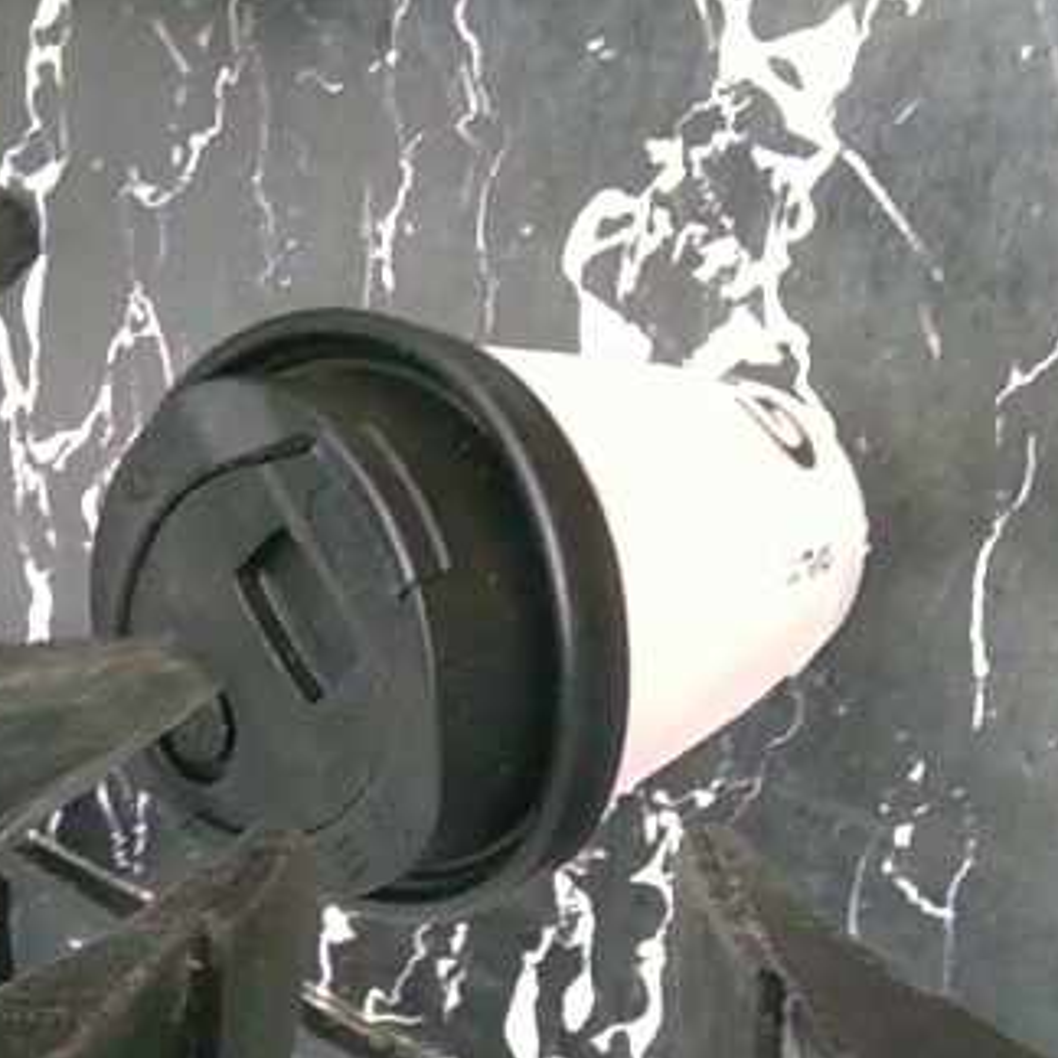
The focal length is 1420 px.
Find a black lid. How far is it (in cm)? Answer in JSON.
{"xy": [354, 533], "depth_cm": 17.5}
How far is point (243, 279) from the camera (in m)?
0.352
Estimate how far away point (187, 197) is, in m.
0.357
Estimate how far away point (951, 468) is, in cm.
25.7
